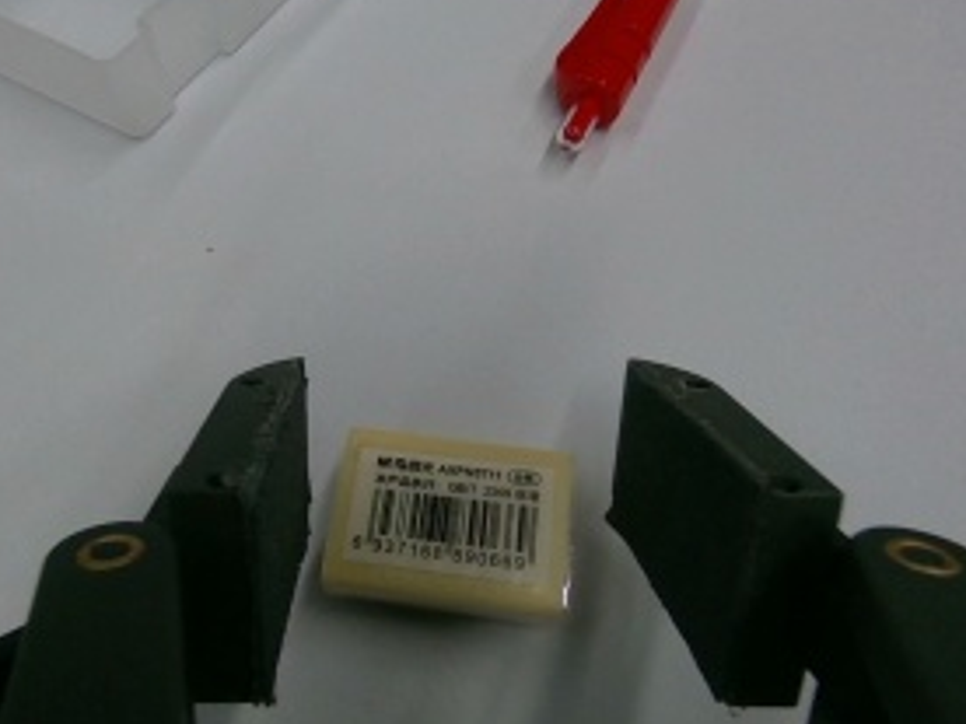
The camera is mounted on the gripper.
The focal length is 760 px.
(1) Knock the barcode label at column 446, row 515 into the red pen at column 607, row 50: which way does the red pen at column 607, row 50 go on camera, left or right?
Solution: right
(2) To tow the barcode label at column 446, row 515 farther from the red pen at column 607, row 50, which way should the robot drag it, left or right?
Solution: left
